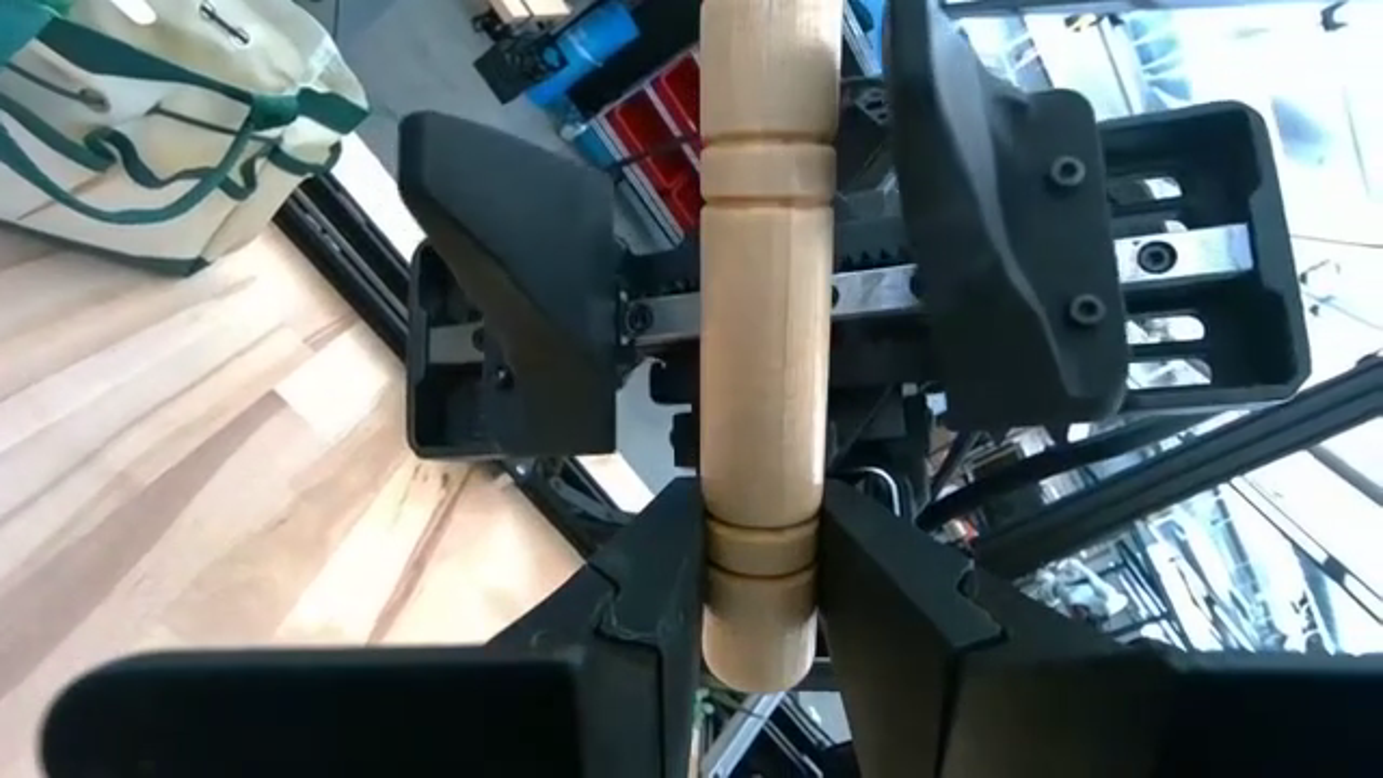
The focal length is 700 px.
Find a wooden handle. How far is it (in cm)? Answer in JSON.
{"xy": [770, 39], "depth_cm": 8.3}
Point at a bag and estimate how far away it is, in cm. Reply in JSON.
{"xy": [176, 115], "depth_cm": 31.0}
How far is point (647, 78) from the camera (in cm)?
400.8
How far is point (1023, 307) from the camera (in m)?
0.11
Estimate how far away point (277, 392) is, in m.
0.43
